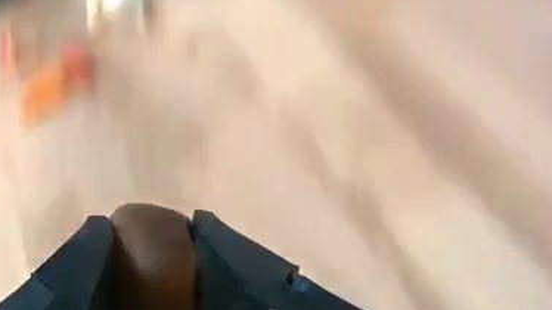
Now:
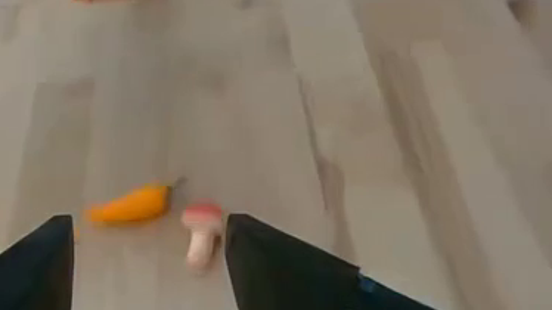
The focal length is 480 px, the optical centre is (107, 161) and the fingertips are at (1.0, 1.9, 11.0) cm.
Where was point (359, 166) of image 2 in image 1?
[392, 182]
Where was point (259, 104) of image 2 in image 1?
[249, 151]
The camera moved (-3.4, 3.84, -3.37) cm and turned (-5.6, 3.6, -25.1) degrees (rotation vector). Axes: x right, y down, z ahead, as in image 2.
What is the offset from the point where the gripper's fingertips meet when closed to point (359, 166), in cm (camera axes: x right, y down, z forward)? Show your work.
Same point in image 1: (392, 182)
Lens distortion: small
Corrected for the turn = (392, 182) rotated by (5.6, -3.6, 25.1) degrees = (327, 244)
Parallax in y = 244 − 166 = 78 px
Pixels from centre = 244 − 161 = 83 px
Depth = (focal length × move down − pixels from centre × move ahead) ÷ parallax = (480 × 3.84 − 83 × (-3.37)) ÷ 78 = (1843.2 − (-279.71)) ÷ 78 = 2122.91 ÷ 78 = 27.2 cm
Right of the camera = (x − centre x) × depth ÷ focal length = (359 − 107) × 27.2 ÷ 480 = 14.3 cm
Down from the camera = (y − centre y) × depth ÷ focal length = (166 − 161) × 27.2 ÷ 480 = 0.3 cm
Offset = (right, down, depth) − fingertips = (14.3, 0.3, 27.2) − (1.0, 1.9, 11.0) = (13.3, -1.6, 16.2) cm
Would the fingertips close on that exact spot? no
